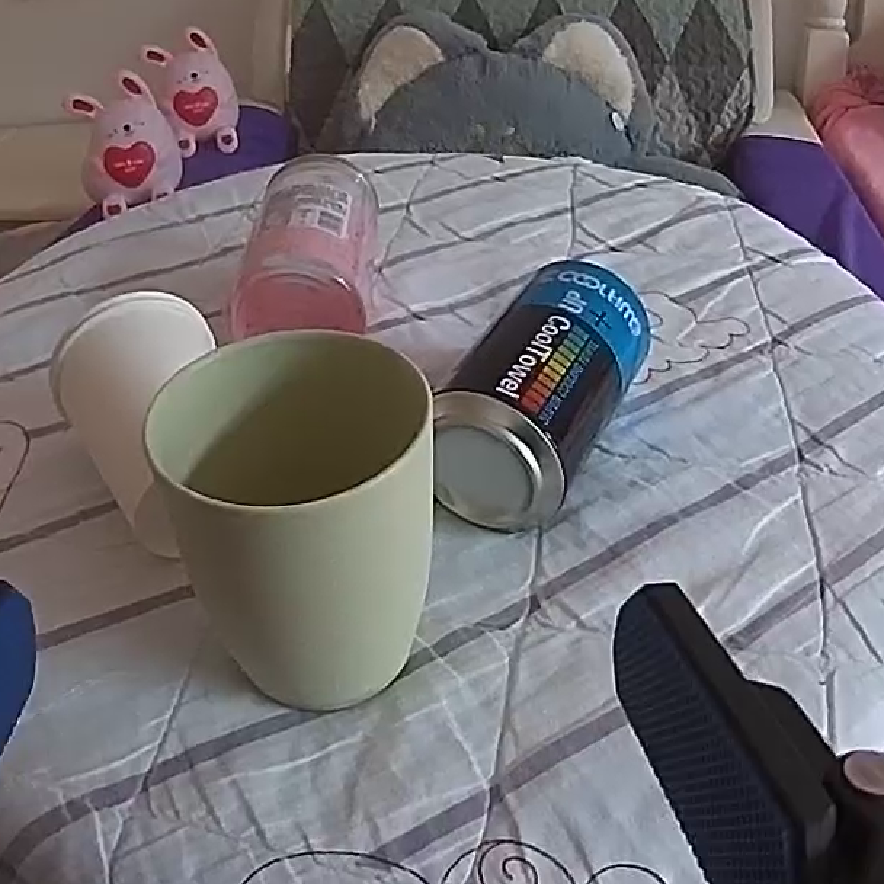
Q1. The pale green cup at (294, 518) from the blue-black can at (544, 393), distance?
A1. 13.7 cm

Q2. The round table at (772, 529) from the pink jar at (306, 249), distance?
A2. 23.9 cm

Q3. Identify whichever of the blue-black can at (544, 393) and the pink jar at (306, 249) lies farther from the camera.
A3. The pink jar

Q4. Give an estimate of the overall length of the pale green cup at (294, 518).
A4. 11.7 cm

